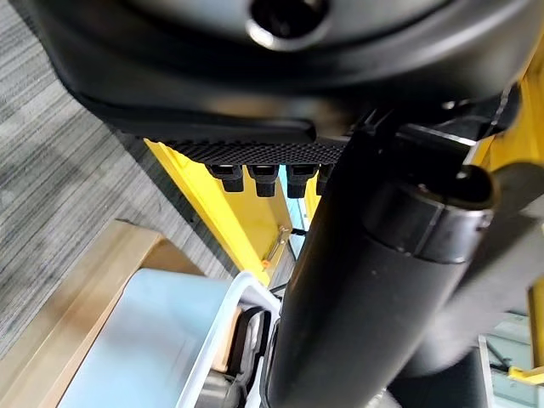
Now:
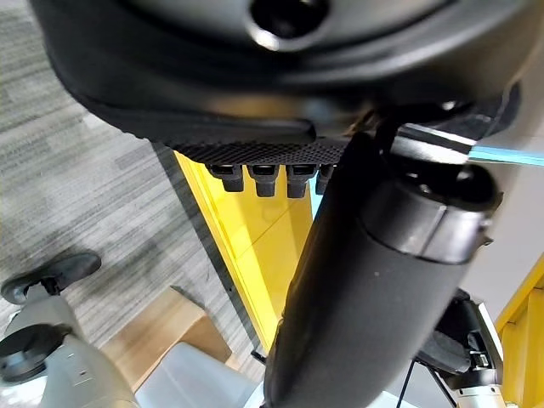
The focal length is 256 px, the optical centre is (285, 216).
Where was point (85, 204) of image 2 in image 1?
out of view
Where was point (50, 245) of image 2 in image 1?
out of view
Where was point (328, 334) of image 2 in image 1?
on the gripper
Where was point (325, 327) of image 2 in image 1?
on the gripper
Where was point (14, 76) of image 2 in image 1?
out of view
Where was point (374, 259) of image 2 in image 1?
on the gripper
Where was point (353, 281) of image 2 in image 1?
on the gripper
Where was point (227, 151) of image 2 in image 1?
on the gripper
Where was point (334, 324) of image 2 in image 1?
on the gripper
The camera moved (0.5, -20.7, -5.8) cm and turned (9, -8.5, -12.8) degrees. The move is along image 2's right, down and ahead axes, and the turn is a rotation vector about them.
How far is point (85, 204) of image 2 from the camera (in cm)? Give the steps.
Same point in image 1: out of view, so can't triangulate
Estimated depth ≈ 63.1 cm
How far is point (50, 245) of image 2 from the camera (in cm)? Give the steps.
Same point in image 1: out of view, so can't triangulate
Estimated depth ≈ 60.3 cm
